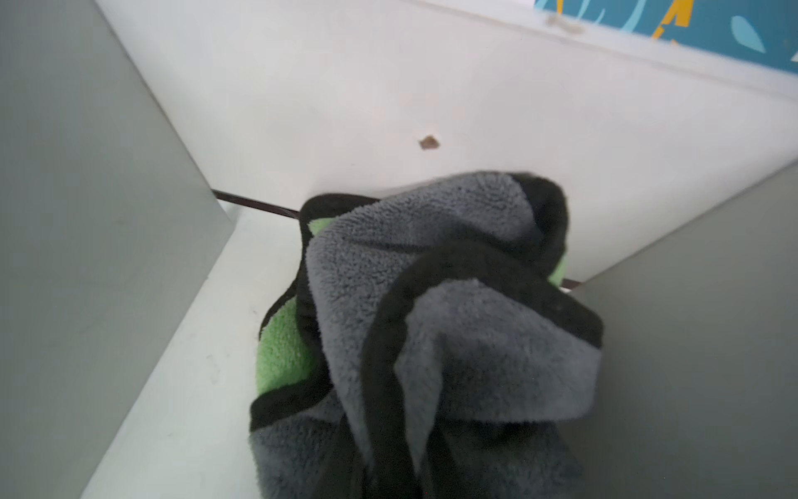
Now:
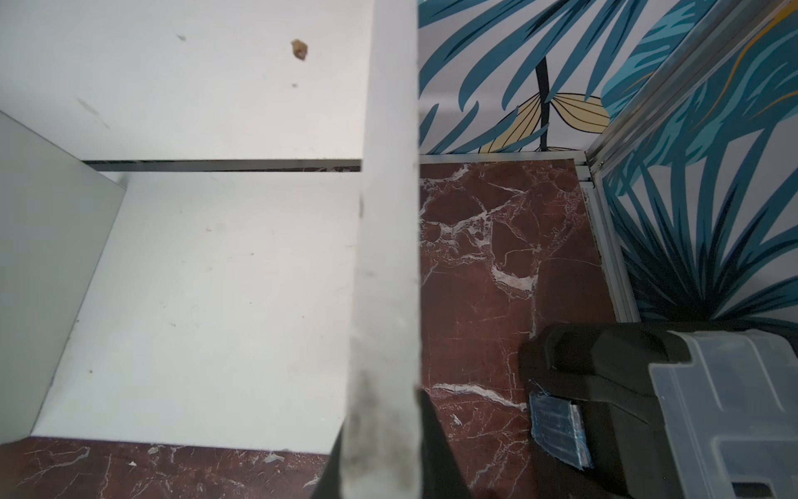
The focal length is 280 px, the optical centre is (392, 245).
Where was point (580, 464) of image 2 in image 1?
out of view
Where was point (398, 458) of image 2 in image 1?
moved
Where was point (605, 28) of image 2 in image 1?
out of view
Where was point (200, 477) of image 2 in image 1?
out of view
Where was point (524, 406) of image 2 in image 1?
out of view
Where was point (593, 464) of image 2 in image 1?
out of view
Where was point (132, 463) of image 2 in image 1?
out of view
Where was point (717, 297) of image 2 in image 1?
out of view
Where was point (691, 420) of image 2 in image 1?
out of view
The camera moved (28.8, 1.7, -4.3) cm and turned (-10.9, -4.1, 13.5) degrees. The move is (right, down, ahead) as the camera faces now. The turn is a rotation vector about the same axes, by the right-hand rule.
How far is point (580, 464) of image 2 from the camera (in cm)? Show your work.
In image 1: out of view, so can't triangulate
Depth ≈ 22.4 cm
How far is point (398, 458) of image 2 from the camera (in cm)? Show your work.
In image 1: it moved, so can't triangulate
Depth ≈ 4.3 cm
